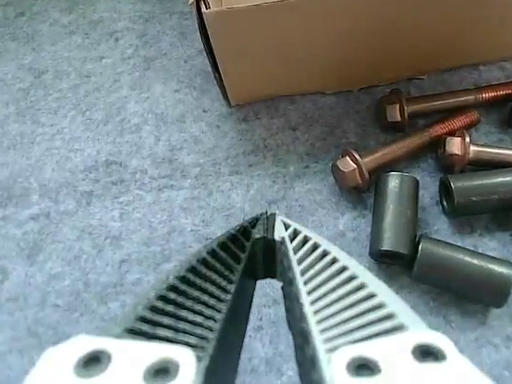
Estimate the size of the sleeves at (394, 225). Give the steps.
Actual span ≈ 3.5 cm
Edge pixels: (391, 263), (399, 172)
Span in pixels = sqrt((399 - 391)^2 + (263 - 172)^2) = 91 px
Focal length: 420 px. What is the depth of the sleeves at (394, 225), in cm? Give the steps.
Depth = focal length * actual span / span in pixels = 420 * 3.5 / 91 = 16.2 cm
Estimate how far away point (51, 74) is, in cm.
21.9
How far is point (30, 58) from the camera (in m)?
0.226
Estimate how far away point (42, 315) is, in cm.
15.8
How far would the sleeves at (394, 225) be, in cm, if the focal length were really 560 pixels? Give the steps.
Depth = focal length * actual span / span in pixels = 560 * 3.5 / 91 = 21.5 cm
